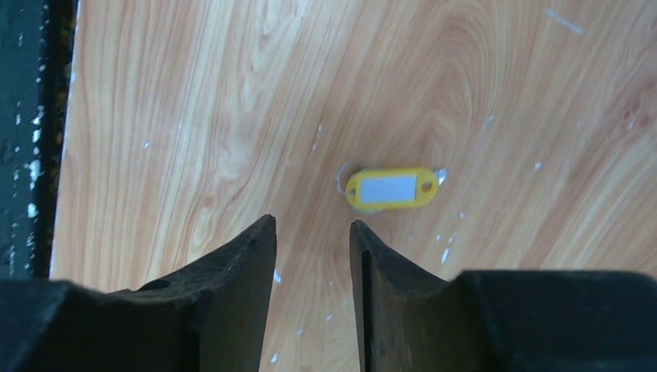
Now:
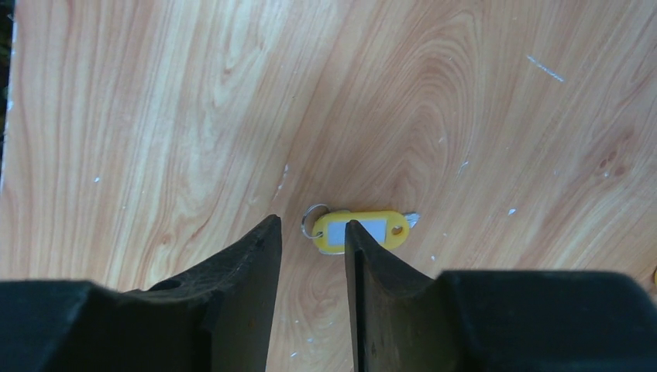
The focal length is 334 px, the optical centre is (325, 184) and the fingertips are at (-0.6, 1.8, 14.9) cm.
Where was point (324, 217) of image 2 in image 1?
[356, 175]
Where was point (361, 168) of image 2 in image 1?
[390, 126]
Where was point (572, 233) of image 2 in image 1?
[599, 187]
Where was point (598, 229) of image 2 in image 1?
[626, 182]
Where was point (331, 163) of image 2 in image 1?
[361, 122]
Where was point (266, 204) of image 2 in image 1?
[301, 165]
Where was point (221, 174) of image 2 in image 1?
[260, 135]
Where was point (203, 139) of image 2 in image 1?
[243, 101]
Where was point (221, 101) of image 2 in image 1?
[258, 66]
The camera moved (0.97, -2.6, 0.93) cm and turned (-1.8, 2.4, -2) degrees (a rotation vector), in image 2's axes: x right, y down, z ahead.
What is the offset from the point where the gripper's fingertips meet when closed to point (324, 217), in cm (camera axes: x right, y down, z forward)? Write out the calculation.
Same point in image 1: (356, 175)
Lens distortion: small
With the camera's turn undone = (356, 175) rotated by (1.8, -2.4, 2) degrees = (342, 165)
Shift in y = 165 - 217 = -52 px
Pixels from centre = 165 - 184 = -19 px
Depth = (focal length · move down - pixels from centre · move ahead) / shift = (334 · (-2.6) - (-19) · 0.93) / (-52) = (-868.4 - (-17.67)) / (-52) = -850.73 / (-52) = 16.4 cm
Right of the camera = (x - centre x) · depth / focal length = (324 - 325) · 16.4 / 334 = 0.0 cm
Down from the camera = (y - centre y) · depth / focal length = (217 - 184) · 16.4 / 334 = 1.6 cm
From the fingertips = (right, down, depth) - fingertips = (0.0, 1.6, 16.4) - (-0.6, 1.8, 14.9) = (0.6, -0.2, 1.5) cm
If I closed now, would that point be between the fingertips? maybe
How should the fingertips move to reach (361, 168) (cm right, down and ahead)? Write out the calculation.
Same point in image 1: (390, 126)
Lens distortion: small
With the camera's turn undone = (390, 126) rotated by (1.8, -2.4, 2) degrees = (378, 118)
Shift in y = 118 - 168 = -50 px
Pixels from centre = 118 - 184 = -66 px
Depth = (focal length · move down - pixels from centre · move ahead) / shift = (334 · (-2.6) - (-66) · 0.93) / (-50) = (-868.4 - (-61.38)) / (-50) = -807.02 / (-50) = 16.1 cm
Right of the camera = (x - centre x) · depth / focal length = (361 - 325) · 16.1 / 334 = 1.7 cm
Down from the camera = (y - centre y) · depth / focal length = (168 - 184) · 16.1 / 334 = -0.8 cm
From the fingertips = (right, down, depth) - fingertips = (1.7, -0.8, 16.1) - (-0.6, 1.8, 14.9) = (2.3, -2.6, 1.2) cm
If I closed now, would that point be between the fingertips? no
